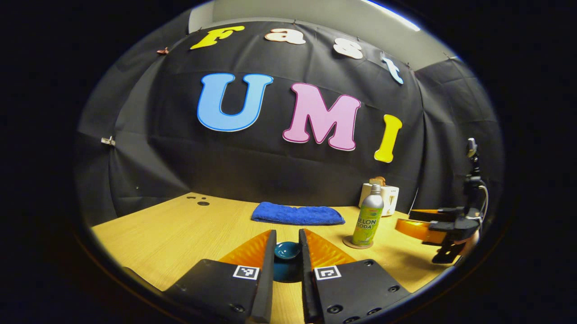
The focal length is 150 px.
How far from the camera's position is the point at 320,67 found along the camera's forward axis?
21.87 inches

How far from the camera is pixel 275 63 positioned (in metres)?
0.519

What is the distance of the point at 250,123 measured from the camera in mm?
553

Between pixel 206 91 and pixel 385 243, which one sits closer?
pixel 385 243

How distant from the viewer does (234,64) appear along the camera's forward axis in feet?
1.575

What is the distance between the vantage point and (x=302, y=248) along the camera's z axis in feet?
0.321

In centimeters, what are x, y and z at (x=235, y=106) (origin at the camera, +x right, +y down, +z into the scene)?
(-22.0, -28.1, 52.5)

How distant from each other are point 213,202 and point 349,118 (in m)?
0.760

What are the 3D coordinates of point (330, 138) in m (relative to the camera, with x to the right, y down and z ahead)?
(0.191, -0.138, 0.615)

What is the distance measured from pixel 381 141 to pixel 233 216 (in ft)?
2.608

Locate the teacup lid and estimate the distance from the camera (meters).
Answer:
(287, 250), 0.107 meters

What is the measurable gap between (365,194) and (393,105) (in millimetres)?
629

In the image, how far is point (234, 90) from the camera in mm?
510

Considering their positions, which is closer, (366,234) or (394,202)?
(366,234)

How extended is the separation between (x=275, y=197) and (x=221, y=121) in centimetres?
45.0

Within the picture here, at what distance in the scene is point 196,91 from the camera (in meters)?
0.468

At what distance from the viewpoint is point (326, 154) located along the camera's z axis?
63.0cm

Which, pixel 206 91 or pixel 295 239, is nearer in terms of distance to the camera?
pixel 295 239
